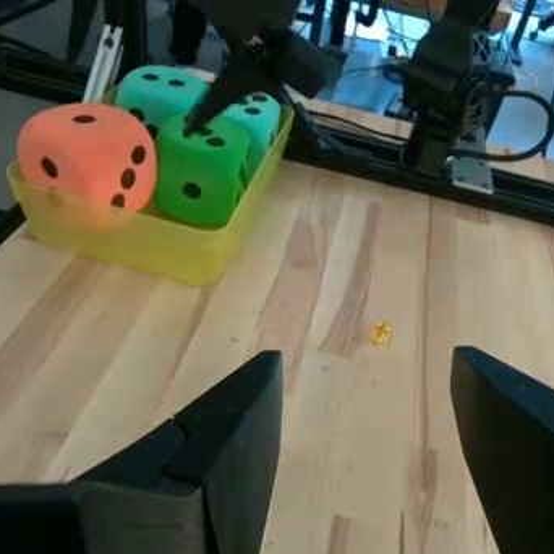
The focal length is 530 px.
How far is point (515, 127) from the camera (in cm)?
259.2
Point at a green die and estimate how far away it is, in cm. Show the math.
Position in the image: (206, 159)
Opposite edges: (158, 168), (246, 175)
Size in the image = √((246 - 158)² + (175 - 168)²) = 88 px
Actual size ≈ 7.6 cm
Depth = focal length × actual size / size in the image = 530 × 7.6 / 88 = 45.8 cm
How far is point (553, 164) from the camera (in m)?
0.733
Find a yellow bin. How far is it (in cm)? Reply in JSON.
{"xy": [133, 240], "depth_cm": 42.3}
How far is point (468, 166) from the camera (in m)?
0.647
